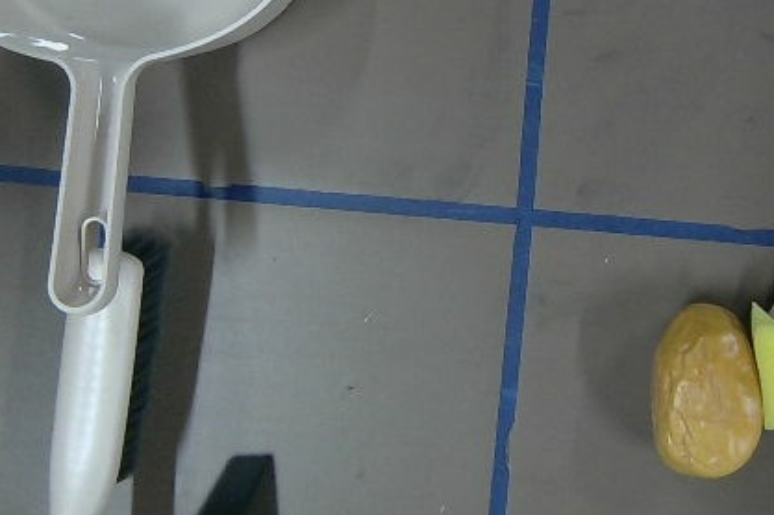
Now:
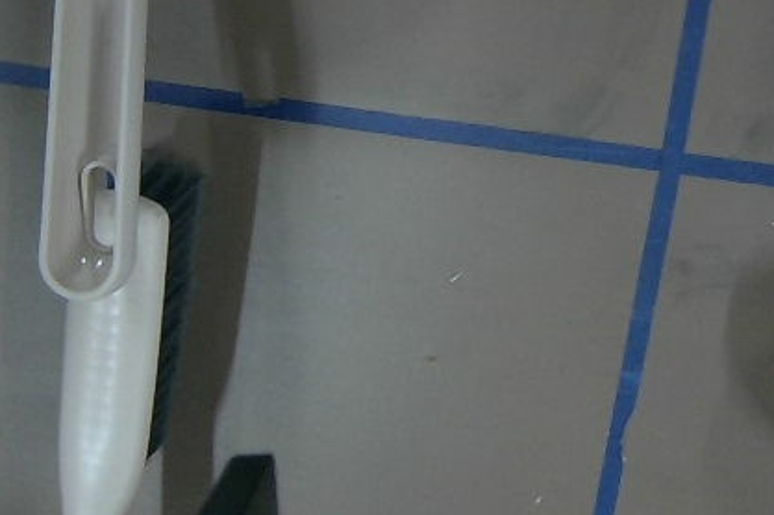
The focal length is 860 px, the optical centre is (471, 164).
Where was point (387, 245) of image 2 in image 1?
[314, 295]
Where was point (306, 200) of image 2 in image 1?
[251, 262]
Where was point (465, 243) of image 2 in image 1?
[374, 290]
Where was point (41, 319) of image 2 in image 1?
[41, 373]
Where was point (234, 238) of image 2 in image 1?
[195, 295]
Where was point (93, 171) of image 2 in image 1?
[90, 224]
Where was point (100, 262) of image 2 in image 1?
[92, 289]
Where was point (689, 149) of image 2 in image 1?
[537, 206]
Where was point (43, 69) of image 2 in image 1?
[56, 169]
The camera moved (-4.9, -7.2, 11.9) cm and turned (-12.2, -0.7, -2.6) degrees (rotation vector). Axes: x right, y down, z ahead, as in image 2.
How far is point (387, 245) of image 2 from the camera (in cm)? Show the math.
Same point in image 1: (314, 295)
Lens distortion: small
Without the rotation = (314, 295) rotated by (12.2, 0.7, 2.6) degrees = (325, 104)
Parallax in y = 104 − 245 = -141 px
Pixels from centre = 104 − 164 = -60 px
Depth = (focal length × move down − pixels from centre × move ahead) ÷ parallax = (860 × (-7.2) − (-60) × 11.9) ÷ (-141) = (-6192 − (-714)) ÷ (-141) = -5478 ÷ (-141) = 38.9 cm
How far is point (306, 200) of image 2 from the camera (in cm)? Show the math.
Same point in image 1: (251, 262)
Lens distortion: small
Without the rotation = (251, 262) rotated by (12.2, 0.7, 2.6) degrees = (262, 68)
Parallax in y = 68 − 200 = -132 px
Pixels from centre = 68 − 164 = -96 px
Depth = (focal length × move down − pixels from centre × move ahead) ÷ parallax = (860 × (-7.2) − (-96) × 11.9) ÷ (-132) = (-6192 − (-1142.4)) ÷ (-132) = -5049.6 ÷ (-132) = 38.3 cm
